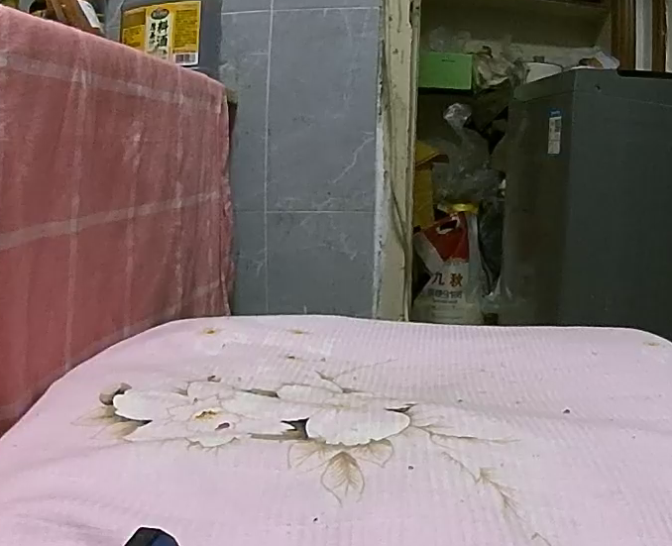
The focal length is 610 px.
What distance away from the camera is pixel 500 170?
5.586ft

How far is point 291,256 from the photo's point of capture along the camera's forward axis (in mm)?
889

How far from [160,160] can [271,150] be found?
1.021 ft

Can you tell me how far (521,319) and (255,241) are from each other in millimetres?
884

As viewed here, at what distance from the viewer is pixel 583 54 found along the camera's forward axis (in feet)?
6.54

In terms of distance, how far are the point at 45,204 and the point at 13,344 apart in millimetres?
94

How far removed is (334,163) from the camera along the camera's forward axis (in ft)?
2.83

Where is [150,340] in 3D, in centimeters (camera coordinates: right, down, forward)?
(-14.3, 4.8, 44.9)

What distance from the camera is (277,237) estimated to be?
0.89 meters

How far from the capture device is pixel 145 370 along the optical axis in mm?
381

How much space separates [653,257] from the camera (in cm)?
119.0

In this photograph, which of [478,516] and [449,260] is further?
[449,260]

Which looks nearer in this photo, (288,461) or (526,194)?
(288,461)

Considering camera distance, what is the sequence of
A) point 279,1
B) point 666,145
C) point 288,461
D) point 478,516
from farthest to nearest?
point 666,145 > point 279,1 > point 288,461 > point 478,516

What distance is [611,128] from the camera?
115.0 centimetres

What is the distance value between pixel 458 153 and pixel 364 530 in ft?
5.68

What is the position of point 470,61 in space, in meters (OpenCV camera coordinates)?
(0.421, -0.712, 1.909)

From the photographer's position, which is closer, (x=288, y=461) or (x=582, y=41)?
(x=288, y=461)

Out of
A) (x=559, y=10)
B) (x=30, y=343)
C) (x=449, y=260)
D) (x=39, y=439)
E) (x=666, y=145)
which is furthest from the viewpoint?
(x=559, y=10)

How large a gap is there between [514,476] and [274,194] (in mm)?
690

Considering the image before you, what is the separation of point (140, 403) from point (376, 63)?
0.65 m

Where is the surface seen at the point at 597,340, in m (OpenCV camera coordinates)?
(0.200, 0.049, 0.436)

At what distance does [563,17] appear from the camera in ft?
6.49
